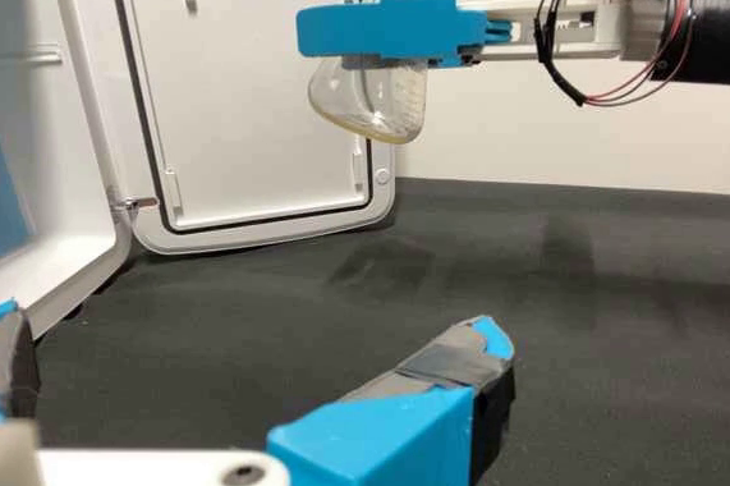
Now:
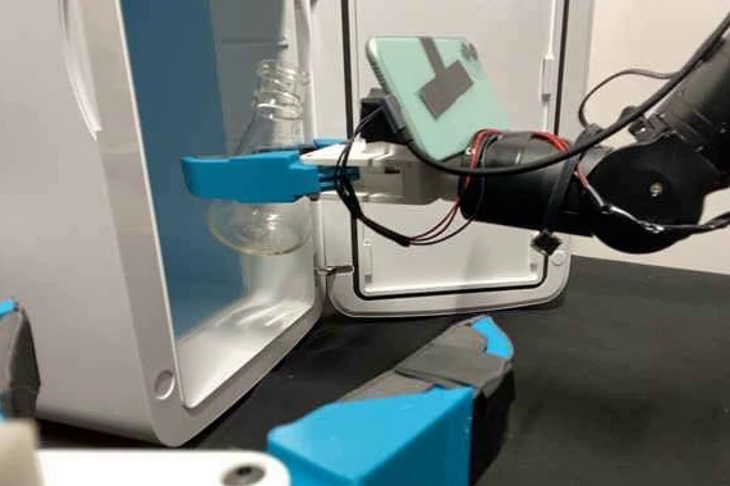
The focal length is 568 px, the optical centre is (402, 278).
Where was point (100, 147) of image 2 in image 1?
out of view
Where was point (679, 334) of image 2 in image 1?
[496, 240]
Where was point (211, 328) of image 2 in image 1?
out of view
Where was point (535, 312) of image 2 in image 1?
[367, 233]
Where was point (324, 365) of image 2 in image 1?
[128, 307]
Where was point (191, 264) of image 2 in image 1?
out of view
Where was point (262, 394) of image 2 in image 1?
[49, 345]
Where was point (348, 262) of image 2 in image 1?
[150, 194]
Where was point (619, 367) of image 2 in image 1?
[438, 275]
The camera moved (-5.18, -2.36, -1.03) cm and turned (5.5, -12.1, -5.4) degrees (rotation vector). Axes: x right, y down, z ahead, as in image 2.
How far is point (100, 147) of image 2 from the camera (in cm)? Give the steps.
In image 1: out of view, so can't triangulate
Estimated depth ≈ 29.9 cm
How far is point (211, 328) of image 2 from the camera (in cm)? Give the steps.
In image 1: out of view, so can't triangulate
Estimated depth ≈ 52.1 cm
